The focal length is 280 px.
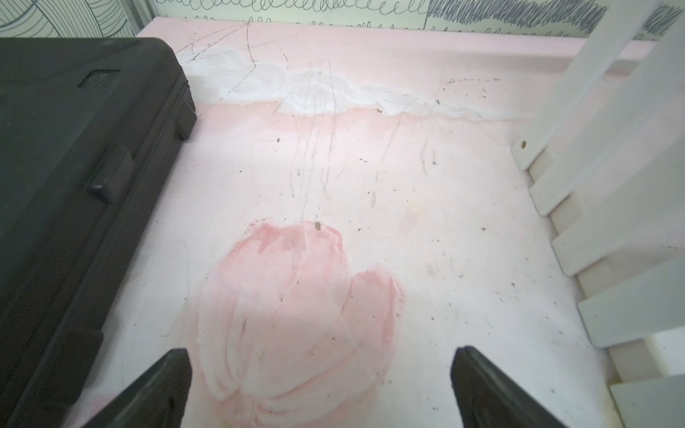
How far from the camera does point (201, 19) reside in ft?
1.13

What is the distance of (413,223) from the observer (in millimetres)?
189

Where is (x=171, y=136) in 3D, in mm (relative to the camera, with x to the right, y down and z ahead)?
(-125, -53, 191)

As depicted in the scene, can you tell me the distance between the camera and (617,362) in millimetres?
147

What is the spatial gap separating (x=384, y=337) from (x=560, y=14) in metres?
0.43

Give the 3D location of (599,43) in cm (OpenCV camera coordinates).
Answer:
(13.6, -8.5, 15.7)

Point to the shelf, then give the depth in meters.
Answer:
[636,223], 0.138 meters

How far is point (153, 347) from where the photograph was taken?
138 millimetres

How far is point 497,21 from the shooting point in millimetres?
367

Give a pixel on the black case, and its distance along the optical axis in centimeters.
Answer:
(38, 180), 11.2 centimeters

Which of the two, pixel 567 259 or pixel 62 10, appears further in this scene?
pixel 62 10

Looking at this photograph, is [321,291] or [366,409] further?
[321,291]

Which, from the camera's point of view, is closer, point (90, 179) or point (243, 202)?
point (90, 179)

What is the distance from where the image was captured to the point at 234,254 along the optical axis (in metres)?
0.17

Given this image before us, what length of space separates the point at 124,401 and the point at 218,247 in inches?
4.32

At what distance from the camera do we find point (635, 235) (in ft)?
0.46

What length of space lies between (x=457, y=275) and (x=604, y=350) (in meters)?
0.07

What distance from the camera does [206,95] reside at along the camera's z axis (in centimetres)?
25.6

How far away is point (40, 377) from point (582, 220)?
0.869ft
